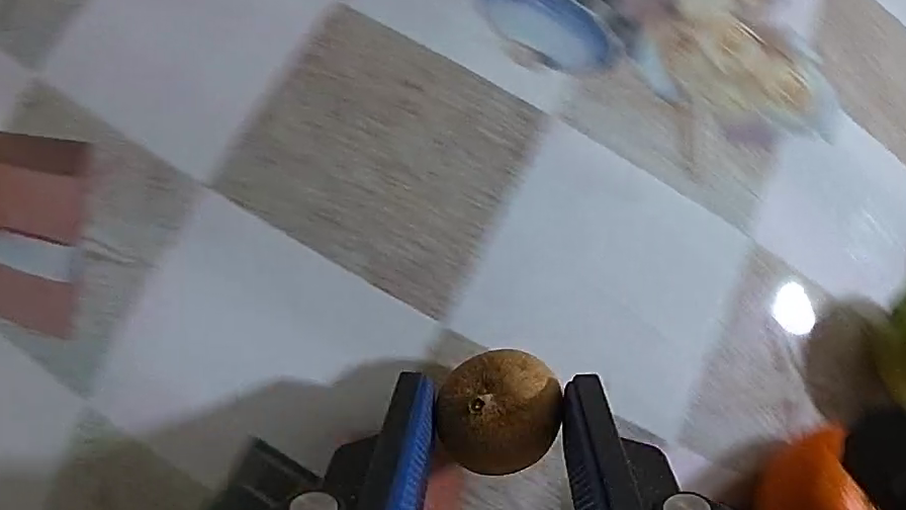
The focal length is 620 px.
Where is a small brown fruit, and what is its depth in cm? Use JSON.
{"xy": [497, 411], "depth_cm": 11.1}
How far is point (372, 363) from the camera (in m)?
0.137
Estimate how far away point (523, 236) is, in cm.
15.1
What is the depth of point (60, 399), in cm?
11.8
